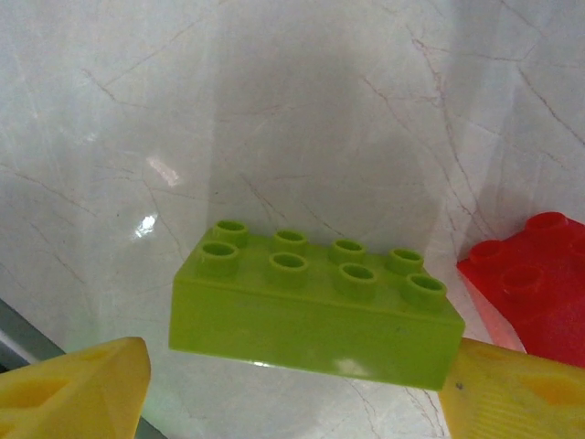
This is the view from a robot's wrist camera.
What's the 3D distance pixel (155, 71) to pixel (48, 237)?
They're about 59 mm apart.
What's the 3D distance pixel (334, 421) to pixel (236, 377)?
They're about 39 mm apart.
What's the 3D distance pixel (372, 170) to pixel (573, 165)?
They're about 55 mm apart.
Is pixel (155, 71) nearer the camera than pixel (236, 377), or is it the reverse?
That would be pixel (155, 71).
Say whether pixel (431, 232) is located less than 50 mm from the camera that shot this. Return a boolean.
false
